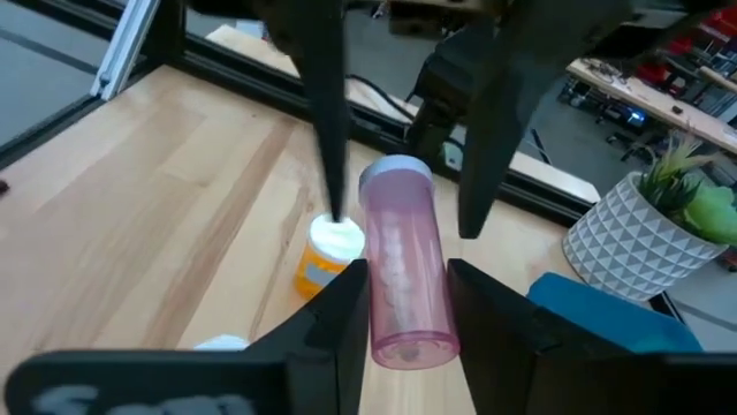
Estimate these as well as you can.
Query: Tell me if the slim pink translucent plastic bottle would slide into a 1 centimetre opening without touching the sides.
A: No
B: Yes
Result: A
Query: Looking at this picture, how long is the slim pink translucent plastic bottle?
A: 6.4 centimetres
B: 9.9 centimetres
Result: A
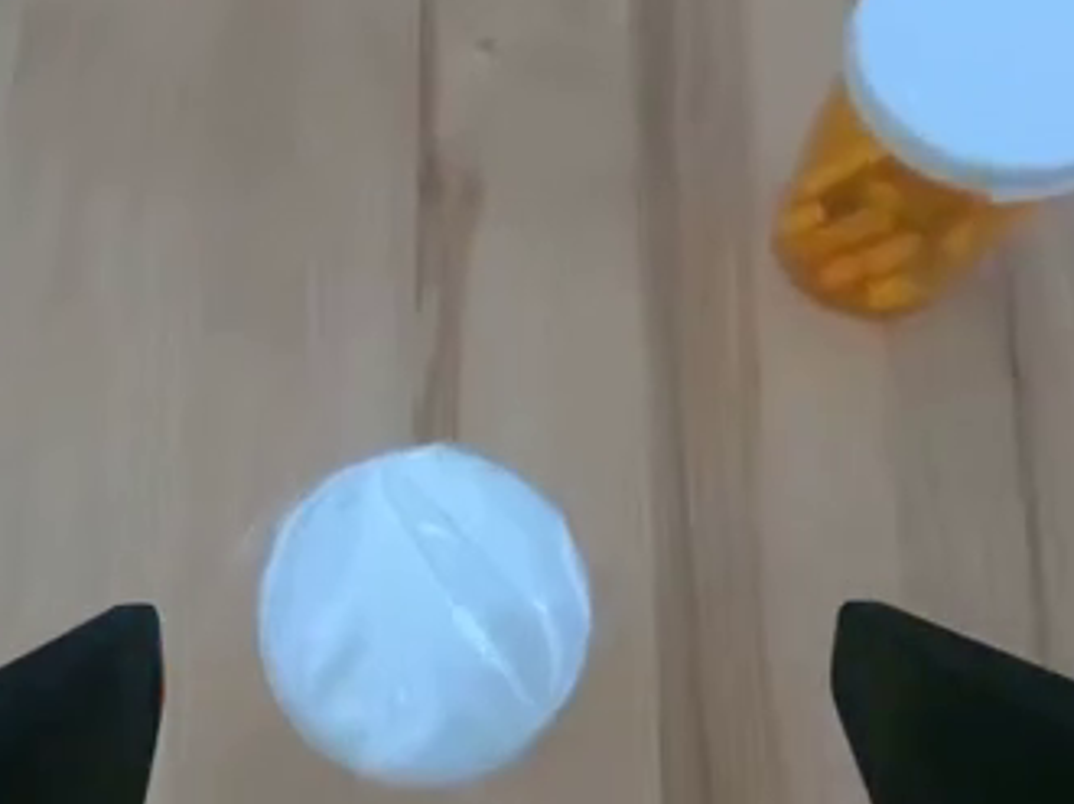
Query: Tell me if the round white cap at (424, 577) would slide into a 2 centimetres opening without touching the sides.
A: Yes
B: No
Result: B
